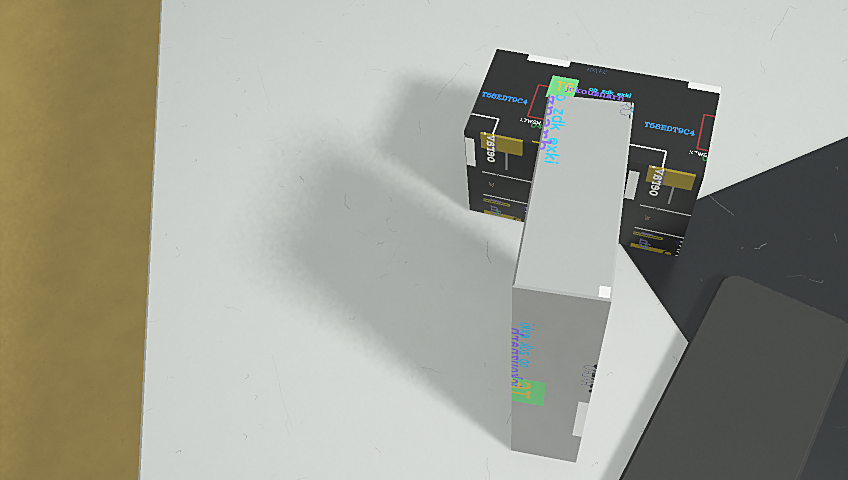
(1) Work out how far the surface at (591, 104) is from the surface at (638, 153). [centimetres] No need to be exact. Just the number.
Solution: 11
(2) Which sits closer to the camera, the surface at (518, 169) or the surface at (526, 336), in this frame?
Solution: surface at (526, 336)
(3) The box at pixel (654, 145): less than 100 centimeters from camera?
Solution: Yes.
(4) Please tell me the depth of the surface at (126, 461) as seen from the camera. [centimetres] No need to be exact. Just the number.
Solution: 106
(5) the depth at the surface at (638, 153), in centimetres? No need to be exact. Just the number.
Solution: 41
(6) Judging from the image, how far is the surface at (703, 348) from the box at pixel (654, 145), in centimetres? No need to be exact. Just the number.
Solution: 11
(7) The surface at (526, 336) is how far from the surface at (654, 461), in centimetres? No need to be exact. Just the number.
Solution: 14
